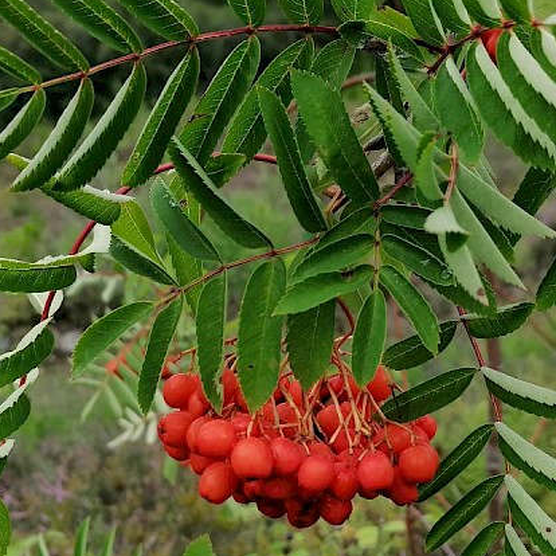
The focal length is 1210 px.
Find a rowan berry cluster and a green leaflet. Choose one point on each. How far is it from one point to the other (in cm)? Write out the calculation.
Rowan berry cluster: pixel (297, 446), depth ≈ 35.0 cm
Green leaflet: pixel (0, 274), depth ≈ 31.1 cm
Difference in the image plane ≈ 9.0 cm
Depth difference = 35.0 - 31.1 = 3.9 cm
Total distance = √(difference in the image plane² + depth difference²) = √(9.0² + 3.9²) = 9.8 cm
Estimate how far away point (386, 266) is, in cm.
31.1
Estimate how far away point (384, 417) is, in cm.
36.4
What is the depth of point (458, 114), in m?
0.283
